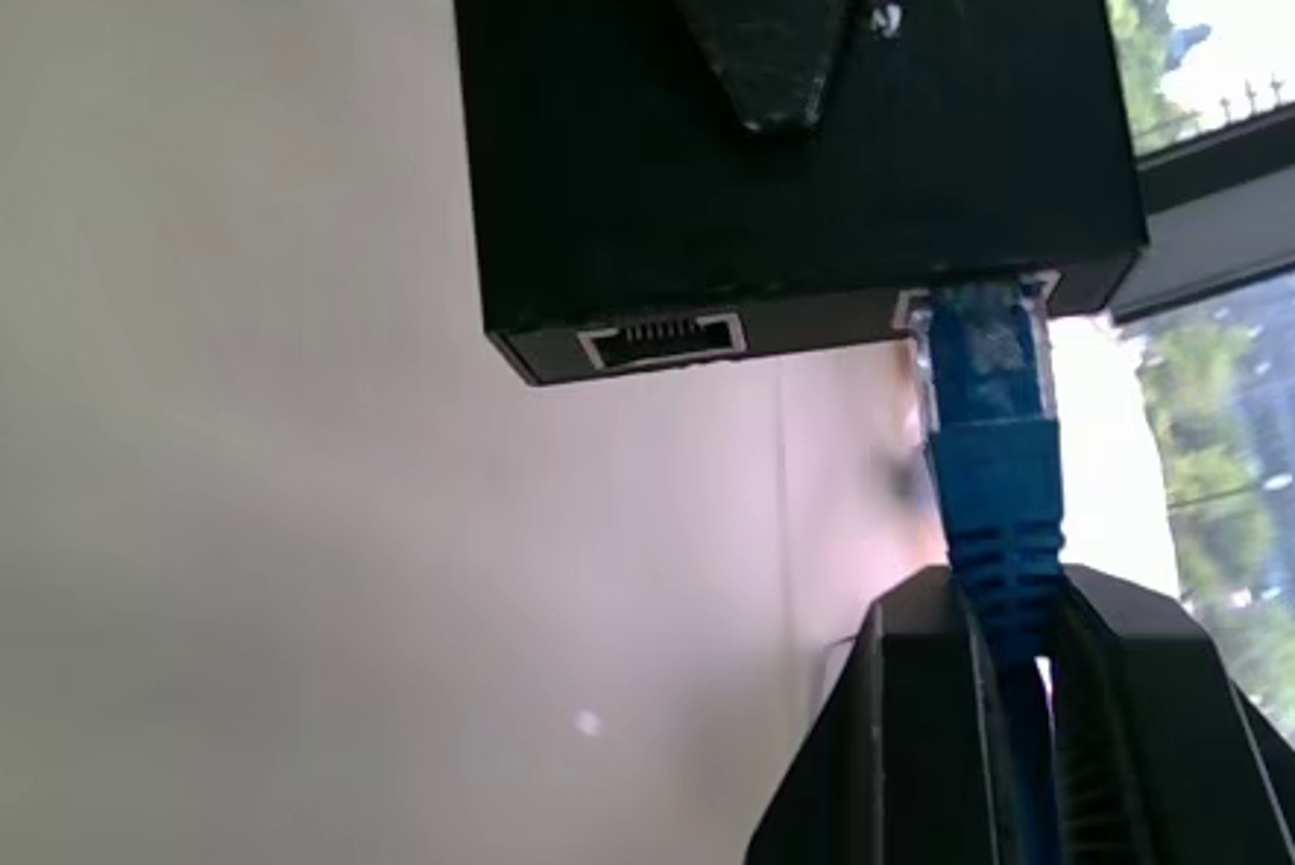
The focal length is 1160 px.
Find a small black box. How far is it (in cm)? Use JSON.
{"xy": [657, 233], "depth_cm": 9.3}
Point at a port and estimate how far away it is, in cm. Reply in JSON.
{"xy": [695, 335], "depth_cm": 10.0}
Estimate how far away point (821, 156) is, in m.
0.090
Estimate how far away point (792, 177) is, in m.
0.090
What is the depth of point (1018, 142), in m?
0.091
